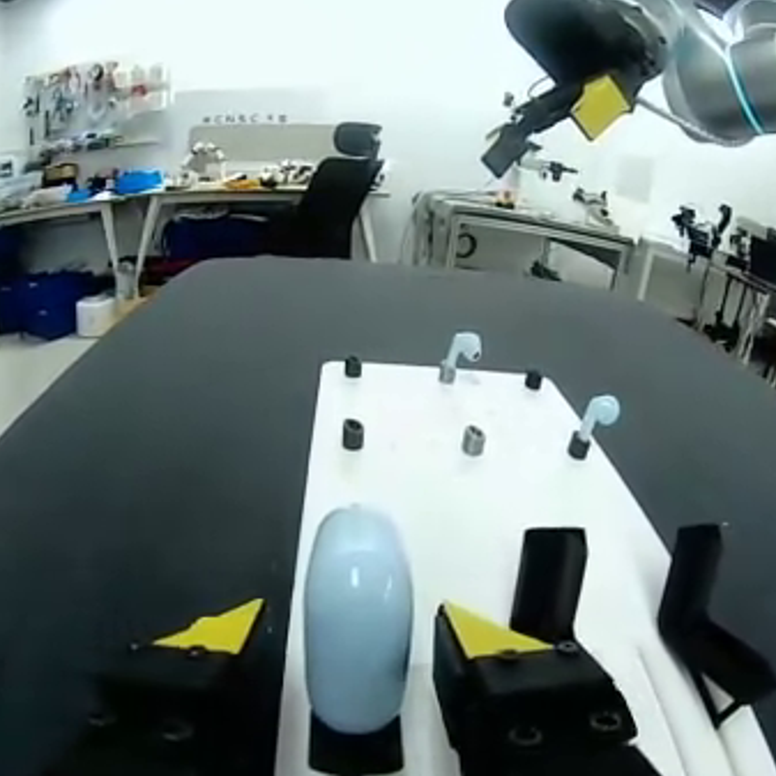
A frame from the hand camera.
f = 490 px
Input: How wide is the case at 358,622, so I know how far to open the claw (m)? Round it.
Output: Just about 0.02 m.
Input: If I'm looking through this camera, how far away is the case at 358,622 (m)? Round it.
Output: The camera is 0.09 m from the case at 358,622.
